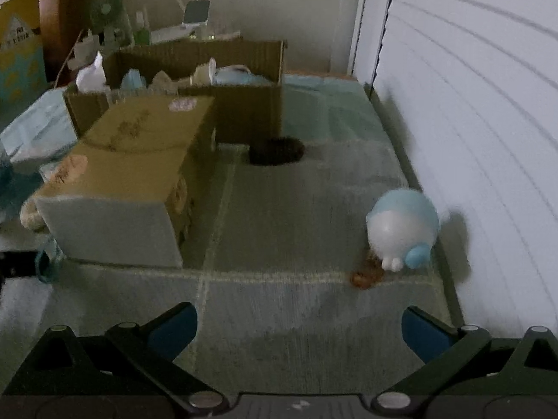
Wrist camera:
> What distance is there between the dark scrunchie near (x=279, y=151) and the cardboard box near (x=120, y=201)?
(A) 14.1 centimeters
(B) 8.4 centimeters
A
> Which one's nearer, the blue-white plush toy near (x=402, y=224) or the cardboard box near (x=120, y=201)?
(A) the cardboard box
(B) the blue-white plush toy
A
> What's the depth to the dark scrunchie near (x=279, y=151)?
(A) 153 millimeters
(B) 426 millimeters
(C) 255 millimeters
C
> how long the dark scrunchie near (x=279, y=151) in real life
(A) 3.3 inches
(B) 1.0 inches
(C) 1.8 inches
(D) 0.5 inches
C
